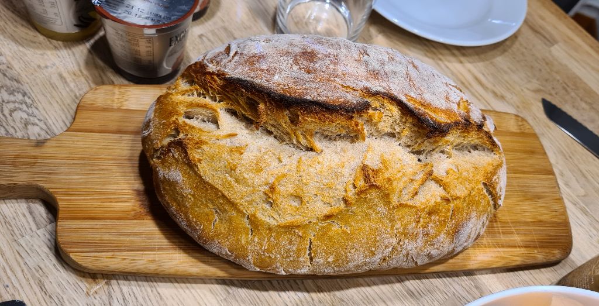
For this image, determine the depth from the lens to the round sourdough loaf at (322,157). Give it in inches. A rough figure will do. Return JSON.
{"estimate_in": 20}
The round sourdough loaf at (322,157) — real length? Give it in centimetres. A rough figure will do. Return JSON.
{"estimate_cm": 27}
